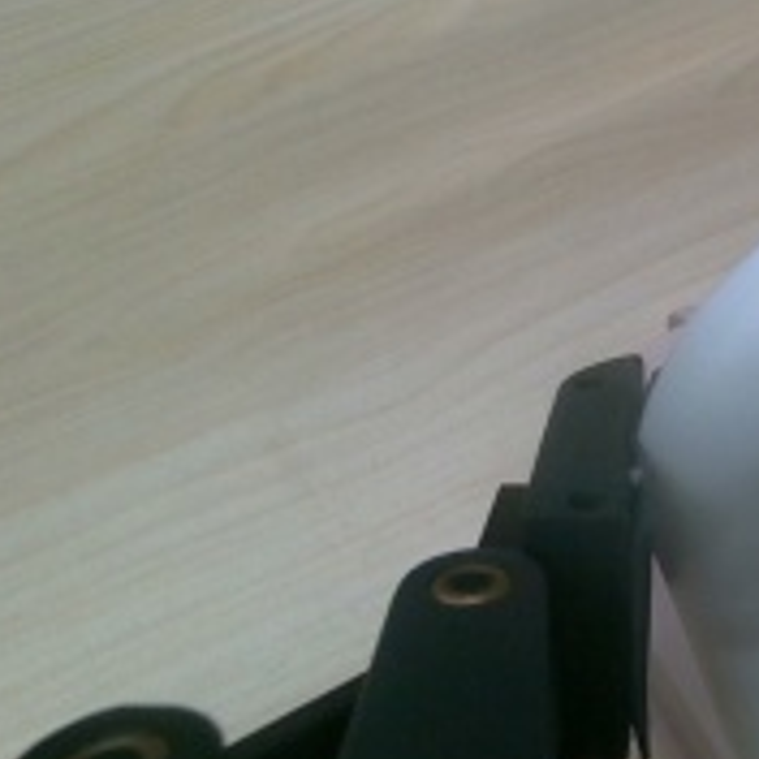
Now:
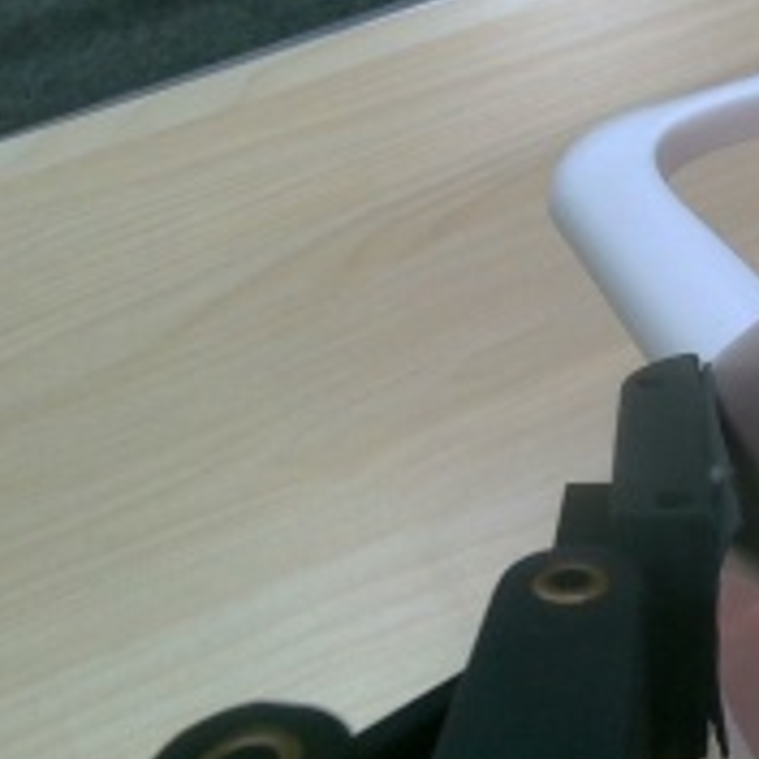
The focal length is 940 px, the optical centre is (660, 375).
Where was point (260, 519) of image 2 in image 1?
[78, 409]
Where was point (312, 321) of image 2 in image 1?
[126, 186]
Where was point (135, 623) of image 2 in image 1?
out of view
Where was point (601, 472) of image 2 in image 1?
[460, 351]
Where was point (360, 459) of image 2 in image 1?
[190, 341]
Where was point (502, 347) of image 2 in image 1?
[348, 216]
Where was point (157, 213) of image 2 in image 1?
out of view
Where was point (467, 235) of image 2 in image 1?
[304, 89]
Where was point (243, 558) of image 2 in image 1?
[61, 452]
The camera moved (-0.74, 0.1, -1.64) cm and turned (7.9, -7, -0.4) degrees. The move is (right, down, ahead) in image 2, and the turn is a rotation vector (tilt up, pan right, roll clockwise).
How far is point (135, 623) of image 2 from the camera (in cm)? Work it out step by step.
Same point in image 1: out of view, so can't triangulate
Depth by eye ≈ 31.0 cm
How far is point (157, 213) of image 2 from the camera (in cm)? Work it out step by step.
Same point in image 1: out of view, so can't triangulate
Depth by eye ≈ 36.8 cm
